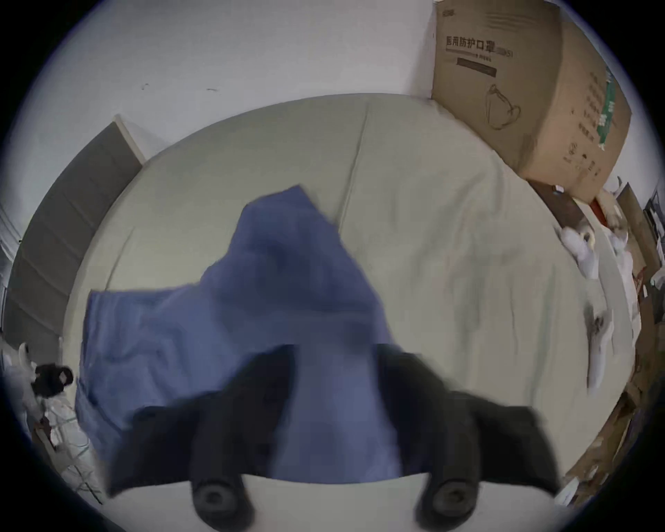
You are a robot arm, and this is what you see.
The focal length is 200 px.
Query: In this picture, how far from the camera is the point at (487, 358)? Answer in a sentence.
Result: The z-distance from the camera to the point at (487, 358) is 14.4 cm.
Query: Quick check: how far is the point at (475, 223) from the point at (250, 168)? Answer in a sentence.
Result: The distance from the point at (475, 223) to the point at (250, 168) is 40.2 cm.
Query: How far back from the lens is the point at (372, 178)? Answer in a sentence.
Result: In camera coordinates, the point at (372, 178) has a depth of 27.8 cm.
